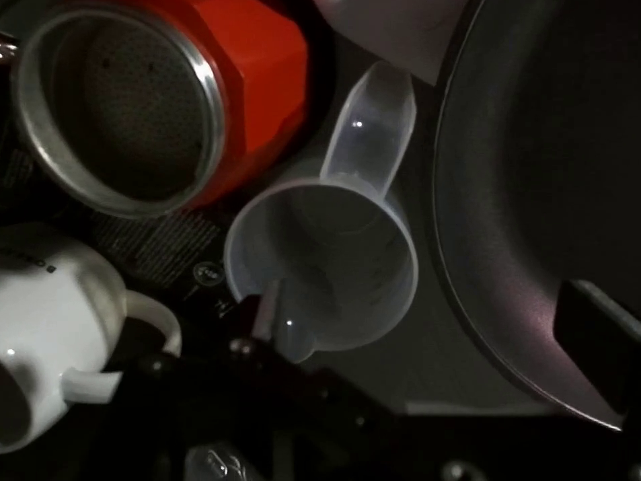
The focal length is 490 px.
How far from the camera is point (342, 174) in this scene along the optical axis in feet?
0.598

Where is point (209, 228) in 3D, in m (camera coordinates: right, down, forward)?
(-0.062, -0.007, 0.277)

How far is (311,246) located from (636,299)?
0.183 meters

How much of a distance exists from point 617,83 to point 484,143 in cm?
6.3

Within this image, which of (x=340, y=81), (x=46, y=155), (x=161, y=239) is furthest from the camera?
(x=161, y=239)

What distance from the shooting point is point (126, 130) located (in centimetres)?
19.4

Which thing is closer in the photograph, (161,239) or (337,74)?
(337,74)

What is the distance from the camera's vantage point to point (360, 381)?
1.125ft

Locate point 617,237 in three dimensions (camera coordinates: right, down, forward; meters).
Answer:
(0.155, -0.002, 0.256)

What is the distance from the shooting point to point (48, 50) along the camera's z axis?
0.550ft

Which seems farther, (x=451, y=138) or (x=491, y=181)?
(x=491, y=181)

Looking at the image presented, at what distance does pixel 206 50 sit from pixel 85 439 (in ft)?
0.768

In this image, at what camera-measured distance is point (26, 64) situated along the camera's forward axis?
168 millimetres

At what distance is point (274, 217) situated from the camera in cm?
24.8

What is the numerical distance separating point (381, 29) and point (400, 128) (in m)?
0.067

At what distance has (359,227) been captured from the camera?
28.1cm

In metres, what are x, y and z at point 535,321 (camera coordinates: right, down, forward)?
(0.113, 0.043, 0.257)

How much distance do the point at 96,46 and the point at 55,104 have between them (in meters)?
0.026

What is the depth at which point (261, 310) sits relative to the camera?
0.133 m

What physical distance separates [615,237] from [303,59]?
7.28 inches

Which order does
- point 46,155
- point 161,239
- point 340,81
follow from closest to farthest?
point 46,155, point 340,81, point 161,239

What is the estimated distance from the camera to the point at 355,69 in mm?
240
